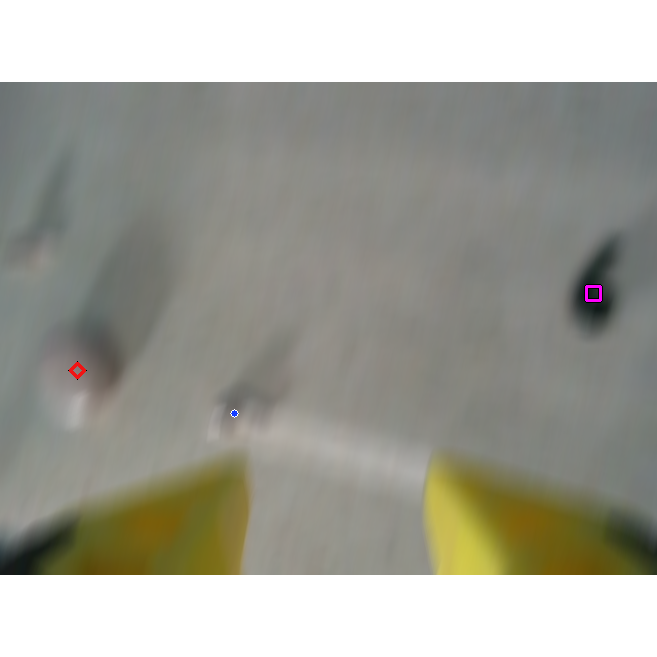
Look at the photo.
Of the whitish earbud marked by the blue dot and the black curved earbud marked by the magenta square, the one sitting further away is the whitish earbud.
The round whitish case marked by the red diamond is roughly 0.051 meters across.
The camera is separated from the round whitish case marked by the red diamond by 0.225 meters.
